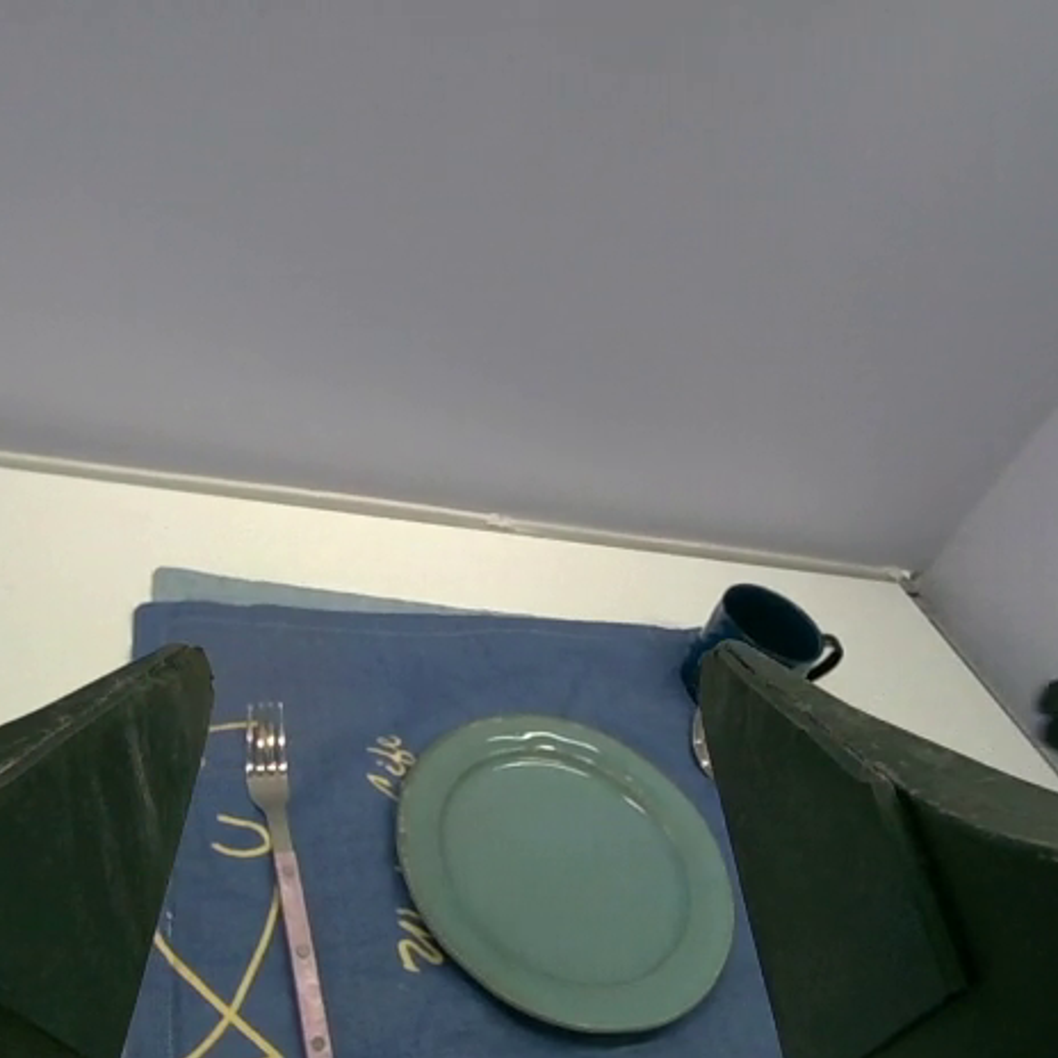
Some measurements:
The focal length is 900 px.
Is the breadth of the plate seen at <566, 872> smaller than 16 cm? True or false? False
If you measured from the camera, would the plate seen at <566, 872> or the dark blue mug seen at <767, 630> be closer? The plate is nearer.
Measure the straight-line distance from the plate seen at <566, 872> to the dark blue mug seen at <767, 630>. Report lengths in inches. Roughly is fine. approx 12 in
